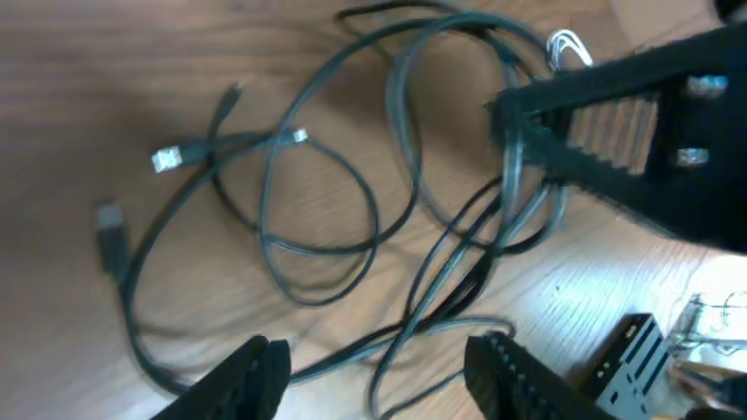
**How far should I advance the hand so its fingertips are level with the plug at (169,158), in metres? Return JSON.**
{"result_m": 0.167}

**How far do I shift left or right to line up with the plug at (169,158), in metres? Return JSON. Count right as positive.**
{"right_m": -0.137}

